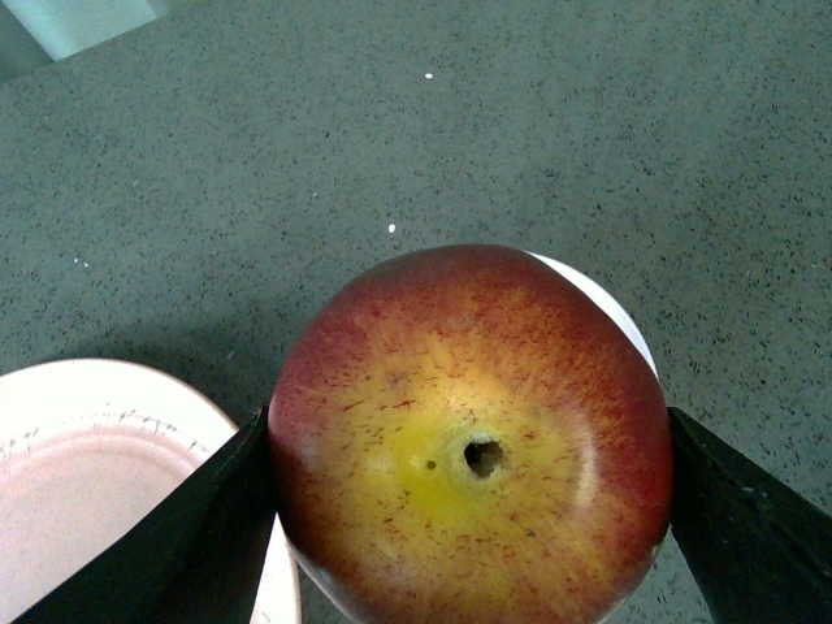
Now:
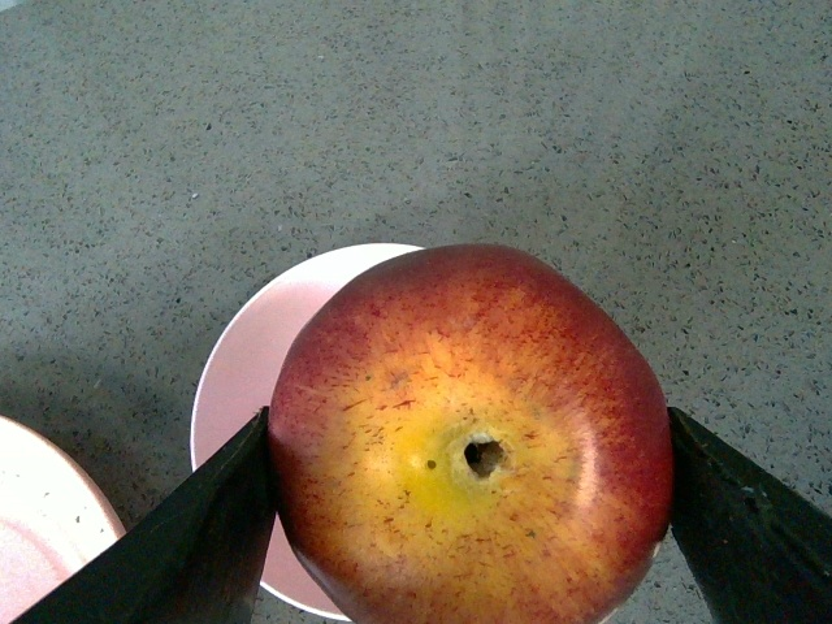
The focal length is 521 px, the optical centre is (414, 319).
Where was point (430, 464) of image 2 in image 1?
moved
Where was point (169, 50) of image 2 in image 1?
[291, 63]
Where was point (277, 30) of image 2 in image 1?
[389, 49]
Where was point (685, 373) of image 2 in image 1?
[762, 382]
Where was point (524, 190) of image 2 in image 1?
[616, 207]
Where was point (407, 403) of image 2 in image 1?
moved
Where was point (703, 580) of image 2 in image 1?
on the gripper
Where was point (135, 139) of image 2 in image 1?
[261, 142]
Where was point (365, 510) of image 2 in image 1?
moved
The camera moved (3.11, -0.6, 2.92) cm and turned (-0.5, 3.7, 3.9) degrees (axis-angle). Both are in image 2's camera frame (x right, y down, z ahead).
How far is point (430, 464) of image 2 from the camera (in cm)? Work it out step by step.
In image 1: it moved, so can't triangulate
Estimated depth ≈ 7.5 cm
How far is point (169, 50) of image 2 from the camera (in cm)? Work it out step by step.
In image 1: (291, 63)
Lens distortion: small
Without the rotation = (291, 63) rotated by (0.5, -3.7, -3.9) degrees = (236, 63)
Parallax in x = 236 - 169 = 67 px
Pixels from centre = 236 - 414 = -178 px
Depth = (focal length * move right - pixels from centre * move ahead) / parallax = (521 * 3.11 - (-178) * 2.92) / 67 = (1620.31 - (-519.76)) / 67 = 2140.07 / 67 = 31.9 cm
